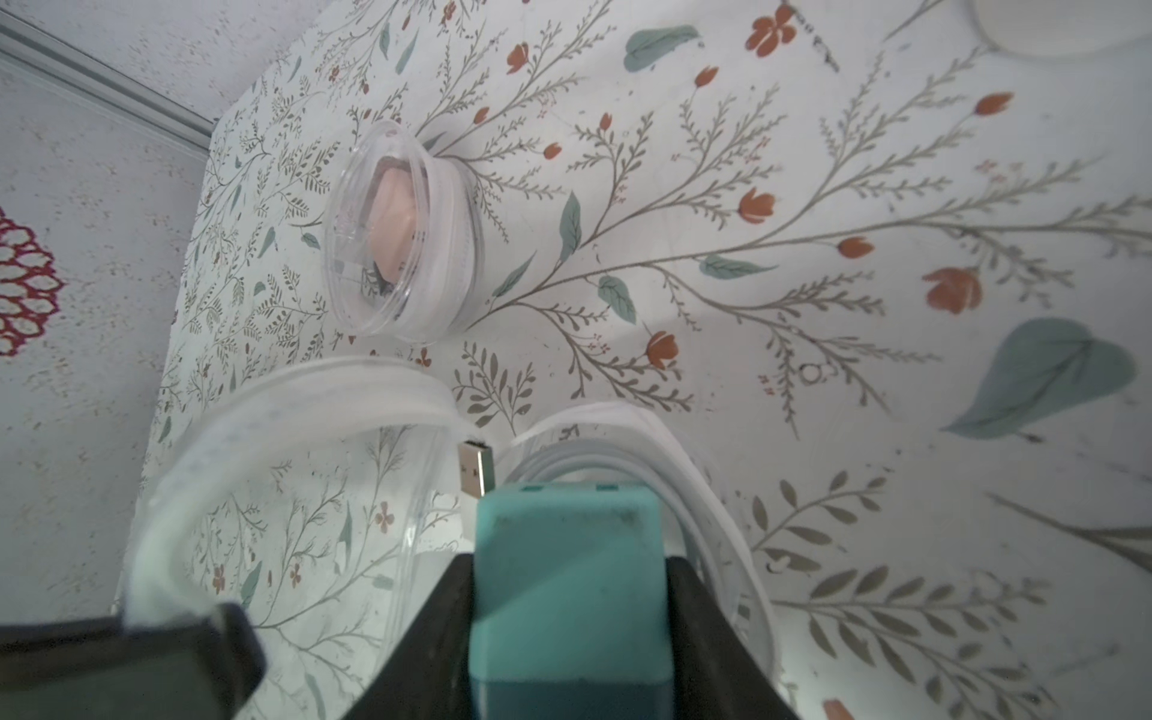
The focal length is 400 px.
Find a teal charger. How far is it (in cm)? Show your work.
Pixel: (570, 643)
Edge pixels: (474, 601), (667, 601)
Size in the image = 667 - 474 = 193 px
Real size ≈ 3.7 cm
Distance from the camera = focal length * real size / size in the image = 400 * 3.7 / 193 = 7.7 cm
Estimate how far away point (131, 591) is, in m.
0.064
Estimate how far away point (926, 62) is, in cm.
11.6
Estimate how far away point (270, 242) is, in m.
0.347
